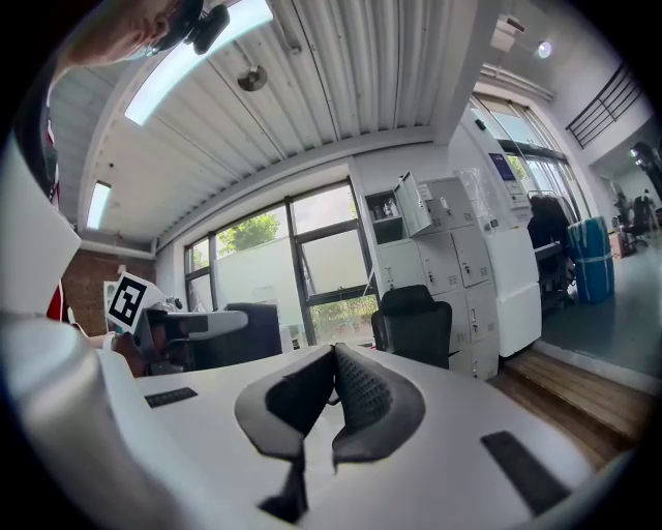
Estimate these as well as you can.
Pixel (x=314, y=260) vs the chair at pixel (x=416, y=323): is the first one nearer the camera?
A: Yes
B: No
B
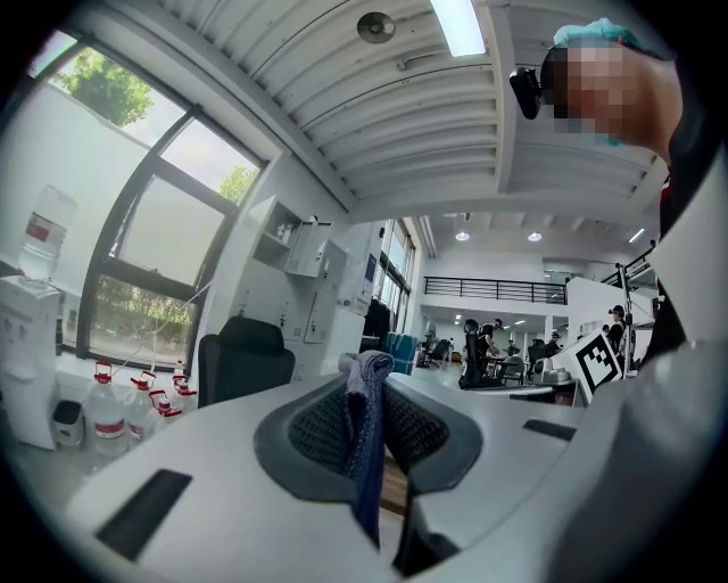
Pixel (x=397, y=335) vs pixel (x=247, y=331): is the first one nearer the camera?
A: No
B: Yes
A
